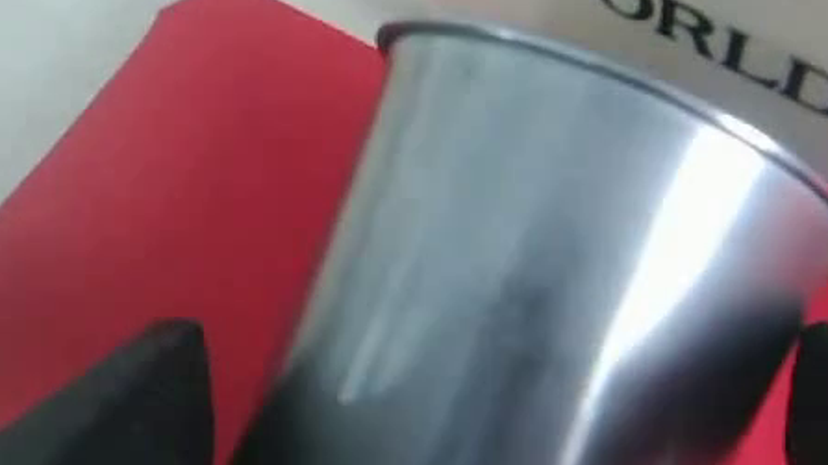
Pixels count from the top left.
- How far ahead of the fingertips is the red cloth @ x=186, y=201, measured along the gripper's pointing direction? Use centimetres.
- Approx. 6.0 centimeters
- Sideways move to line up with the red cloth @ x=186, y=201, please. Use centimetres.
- Left 6.1 centimeters
